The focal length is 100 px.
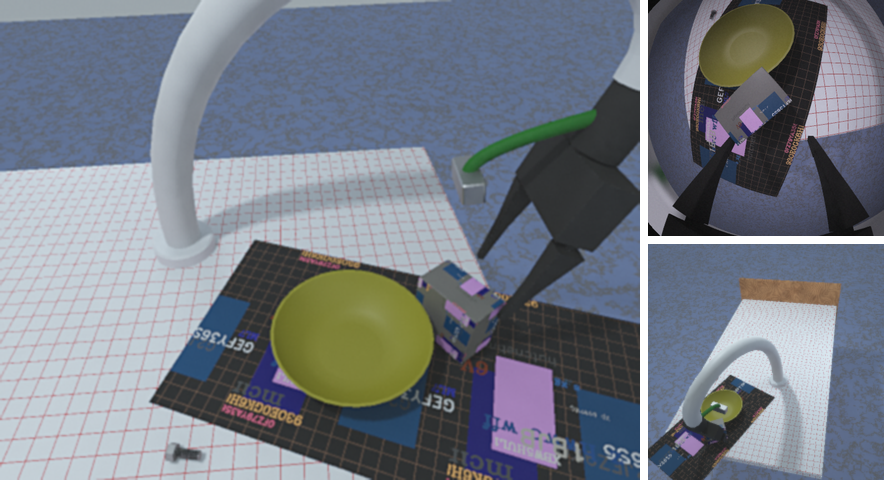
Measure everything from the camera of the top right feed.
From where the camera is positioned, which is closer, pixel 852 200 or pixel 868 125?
pixel 852 200

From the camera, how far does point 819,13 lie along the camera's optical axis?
0.413ft

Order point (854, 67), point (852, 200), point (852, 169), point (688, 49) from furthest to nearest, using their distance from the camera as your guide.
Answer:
point (852, 169), point (688, 49), point (854, 67), point (852, 200)

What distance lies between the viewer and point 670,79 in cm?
126.3

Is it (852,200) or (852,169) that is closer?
(852,200)

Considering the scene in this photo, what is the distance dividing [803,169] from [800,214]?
1147mm

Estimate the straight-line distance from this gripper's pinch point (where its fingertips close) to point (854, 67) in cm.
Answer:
21.5

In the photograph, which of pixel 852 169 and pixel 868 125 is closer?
pixel 868 125

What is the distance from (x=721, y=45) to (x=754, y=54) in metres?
0.08

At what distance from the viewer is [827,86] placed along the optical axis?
0.520 feet

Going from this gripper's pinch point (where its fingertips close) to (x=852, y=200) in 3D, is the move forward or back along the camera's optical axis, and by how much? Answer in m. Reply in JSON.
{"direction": "back", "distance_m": 0.092}

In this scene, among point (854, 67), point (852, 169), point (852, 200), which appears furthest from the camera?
point (852, 169)

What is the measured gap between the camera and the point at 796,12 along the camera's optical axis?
138mm

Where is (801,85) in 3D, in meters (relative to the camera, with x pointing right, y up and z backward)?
(0.062, 0.057, -0.167)

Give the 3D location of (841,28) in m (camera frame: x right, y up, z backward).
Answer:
(0.163, 0.208, -0.123)

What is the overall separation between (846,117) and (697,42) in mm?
424

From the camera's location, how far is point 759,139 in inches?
7.81

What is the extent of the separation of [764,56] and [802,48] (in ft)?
0.24

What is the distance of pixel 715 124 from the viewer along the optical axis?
0.21 metres

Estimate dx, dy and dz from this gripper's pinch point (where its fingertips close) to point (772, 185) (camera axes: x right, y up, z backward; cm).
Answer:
(0.7, -13.7, -8.5)

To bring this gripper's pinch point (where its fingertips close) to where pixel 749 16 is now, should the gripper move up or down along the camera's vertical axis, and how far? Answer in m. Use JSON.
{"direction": "up", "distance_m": 0.236}

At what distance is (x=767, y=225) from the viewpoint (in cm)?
142.1

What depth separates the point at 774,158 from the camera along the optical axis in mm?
199

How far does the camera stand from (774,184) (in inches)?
8.31

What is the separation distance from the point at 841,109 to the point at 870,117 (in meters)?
0.09

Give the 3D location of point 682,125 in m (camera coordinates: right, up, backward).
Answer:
(-1.385, -0.123, -1.310)

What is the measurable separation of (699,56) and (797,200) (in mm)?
1735
